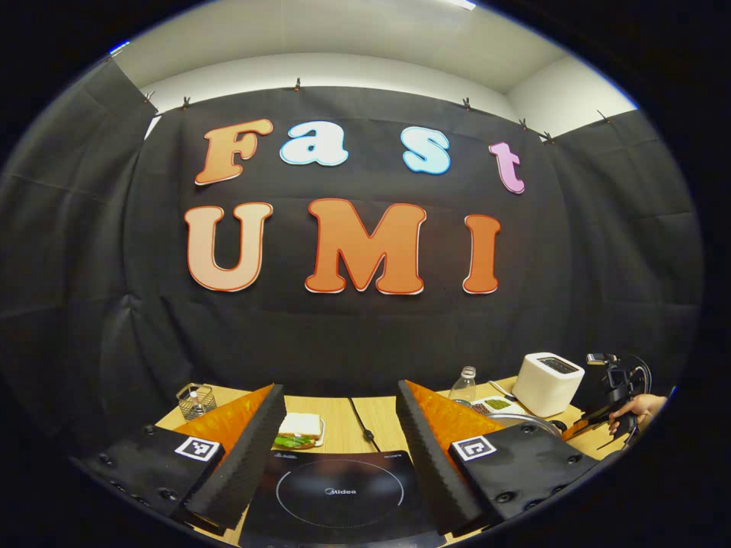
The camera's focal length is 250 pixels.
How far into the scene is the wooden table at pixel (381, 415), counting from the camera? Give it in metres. Roughly 0.563 m.
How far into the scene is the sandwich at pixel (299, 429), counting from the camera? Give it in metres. Roughly 0.424 m.
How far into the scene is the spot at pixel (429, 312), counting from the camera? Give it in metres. Roughly 0.734 m.
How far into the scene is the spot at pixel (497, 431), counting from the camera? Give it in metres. Roughly 0.072 m.
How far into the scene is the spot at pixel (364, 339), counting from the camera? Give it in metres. Roughly 0.712 m.
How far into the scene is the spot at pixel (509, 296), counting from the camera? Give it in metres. Roughly 0.755 m.
